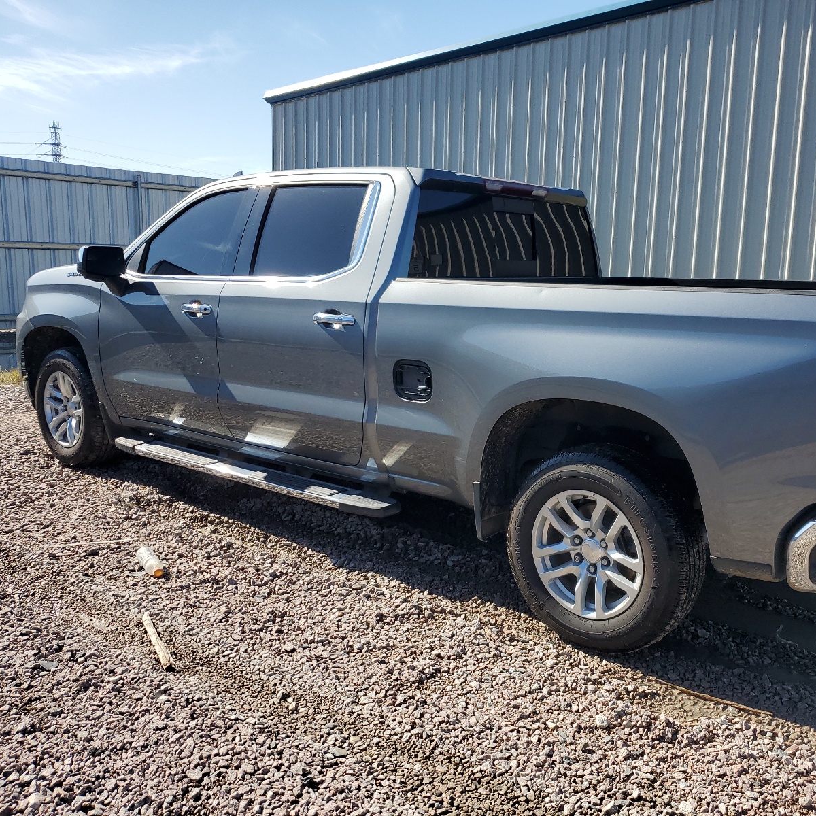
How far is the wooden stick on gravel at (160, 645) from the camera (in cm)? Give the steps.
Edge pixels: (143, 612), (170, 670)
Physical span ≈ 25.2 cm
Apparent span = sqrt((170 - 143)^2 + (670 - 612)^2) = 64 px
Focal length ≈ 810 px
Distance from the camera = focal length * physical span / apparent span = 810 * 25.2 / 64 = 318.9 cm
